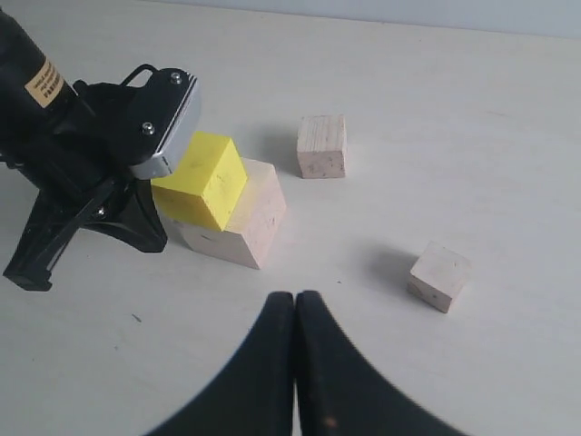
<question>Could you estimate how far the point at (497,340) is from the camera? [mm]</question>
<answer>It's roughly 384 millimetres from the lens.</answer>
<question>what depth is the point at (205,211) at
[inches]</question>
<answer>Roughly 14.6 inches from the viewpoint.</answer>
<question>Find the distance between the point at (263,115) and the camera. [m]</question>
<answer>Looks like 0.575 metres.</answer>
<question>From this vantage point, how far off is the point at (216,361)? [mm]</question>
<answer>Maybe 415 millimetres.</answer>
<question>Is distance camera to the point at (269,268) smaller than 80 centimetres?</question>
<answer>yes</answer>
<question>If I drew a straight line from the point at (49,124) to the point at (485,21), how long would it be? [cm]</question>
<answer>It's about 54.0 centimetres.</answer>
